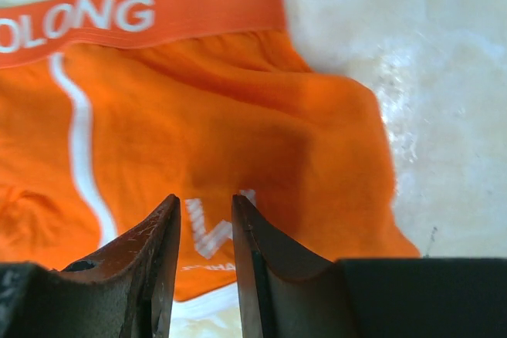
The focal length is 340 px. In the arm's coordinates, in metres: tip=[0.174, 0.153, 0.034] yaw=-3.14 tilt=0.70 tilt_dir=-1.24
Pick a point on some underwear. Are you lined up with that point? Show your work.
Underwear: pixel (85, 103)
Going straight down, the gripper lands at: (216, 190)
Offset right in the image ≈ -0.069 m
Offset up in the image ≈ 0.041 m
Image right, in the arm's axes = (cos(yaw), sin(yaw)) = (cos(-3.14), sin(-3.14)) = (-1.000, -0.002)
Image up, in the arm's axes = (-sin(yaw), cos(yaw)) = (0.002, -1.000)
Move = offset right * image right + offset up * image up = -0.069 * (-1.000, -0.002) + 0.041 * (0.002, -1.000) = (0.069, -0.041) m
Target = tip + move = (0.174, 0.153) + (0.069, -0.041) = (0.243, 0.112) m
Length of the move = sqrt(0.069^2 + (-0.041)^2) = 0.080 m
Lined up (within 0.02 m)? 0.080 >= 0.02, so no
